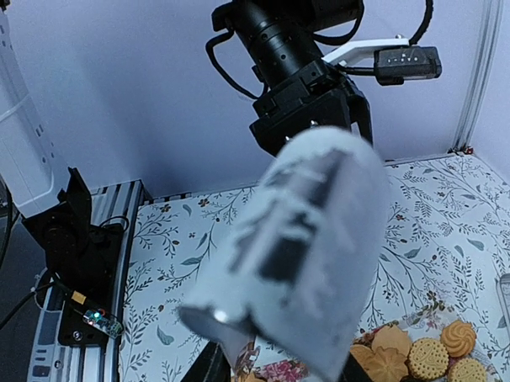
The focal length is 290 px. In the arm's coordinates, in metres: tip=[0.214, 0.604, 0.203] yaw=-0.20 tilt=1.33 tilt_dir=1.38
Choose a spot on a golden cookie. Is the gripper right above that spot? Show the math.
Golden cookie: at (468, 374)
Spot straight below the gripper: below the image
Gap right in the image ≈ 0.190 m
Gap up in the image ≈ 0.007 m
Image right, in the arm's axes = (cos(yaw), sin(yaw)) = (cos(-0.20), sin(-0.20)) = (0.980, -0.199)
Image up, in the arm's axes = (-sin(yaw), cos(yaw)) = (0.199, 0.980)
Move = gap right × image right + gap up × image up = 0.190 × (0.980, -0.199) + 0.007 × (0.199, 0.980) = (0.188, -0.031) m
Target = tip + move = (0.214, 0.604) + (0.188, -0.031) = (0.402, 0.573) m
Distance to move = √(0.188² + (-0.031)²) = 0.191 m
Lined up (within 0.02 m)? 0.191 ≥ 0.02, so no
